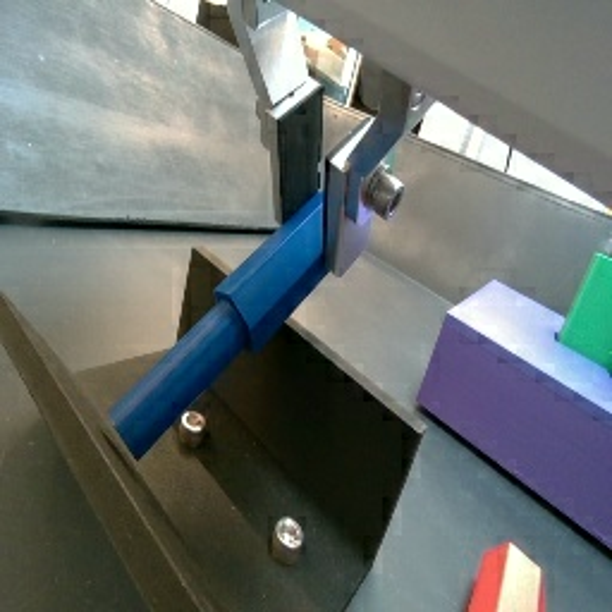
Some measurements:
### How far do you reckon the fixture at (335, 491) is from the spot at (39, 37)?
33.8 cm

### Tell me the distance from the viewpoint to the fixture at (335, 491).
13.9 cm

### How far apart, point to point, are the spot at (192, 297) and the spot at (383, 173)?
10.4 cm

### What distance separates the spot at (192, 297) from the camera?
18.0 cm

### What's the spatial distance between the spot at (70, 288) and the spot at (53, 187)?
9.1 cm

